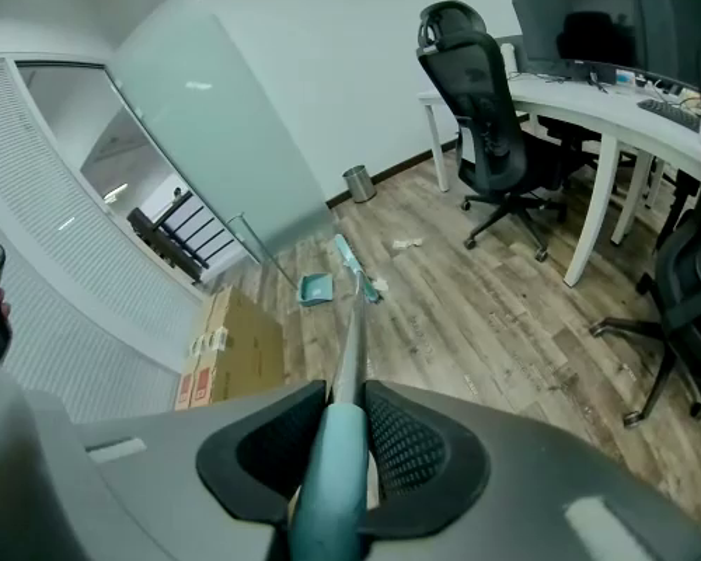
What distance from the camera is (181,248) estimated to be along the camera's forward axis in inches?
88.98

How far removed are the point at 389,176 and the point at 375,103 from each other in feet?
2.43

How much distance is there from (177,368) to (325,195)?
1918mm

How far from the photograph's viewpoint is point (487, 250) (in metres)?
1.05

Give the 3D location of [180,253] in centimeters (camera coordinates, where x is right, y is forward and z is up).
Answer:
(-216.4, 223.8, 34.3)

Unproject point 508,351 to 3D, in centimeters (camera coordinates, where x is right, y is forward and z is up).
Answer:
(63.0, 71.0, -28.4)

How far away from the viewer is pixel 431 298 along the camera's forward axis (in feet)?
3.38

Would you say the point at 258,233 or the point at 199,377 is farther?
the point at 258,233

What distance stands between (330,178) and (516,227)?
1671mm

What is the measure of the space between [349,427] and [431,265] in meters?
1.18

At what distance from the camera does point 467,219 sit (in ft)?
4.13

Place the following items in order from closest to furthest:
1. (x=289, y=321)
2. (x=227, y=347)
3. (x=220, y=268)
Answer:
(x=227, y=347) < (x=289, y=321) < (x=220, y=268)

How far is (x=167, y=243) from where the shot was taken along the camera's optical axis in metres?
2.09

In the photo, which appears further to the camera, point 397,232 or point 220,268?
point 220,268

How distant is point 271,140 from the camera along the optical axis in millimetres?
1406

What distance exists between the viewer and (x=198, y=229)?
217.4cm

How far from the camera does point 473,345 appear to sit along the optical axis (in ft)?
2.61
